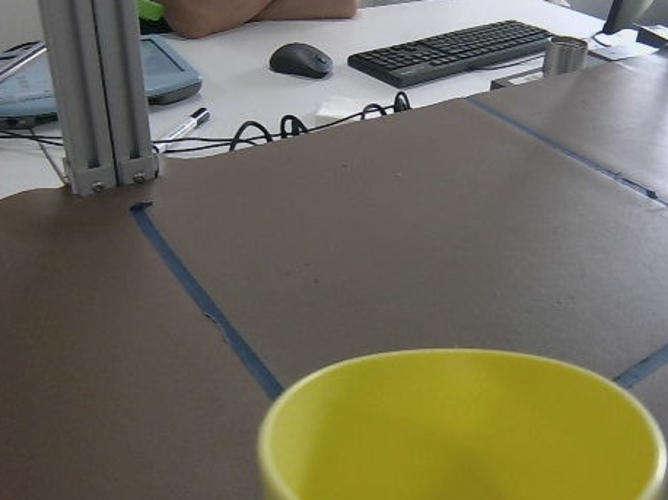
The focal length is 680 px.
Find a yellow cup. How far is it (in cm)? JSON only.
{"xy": [438, 456], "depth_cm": 16.0}
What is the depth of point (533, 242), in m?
0.543
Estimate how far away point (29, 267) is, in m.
0.470
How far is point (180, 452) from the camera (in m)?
0.349
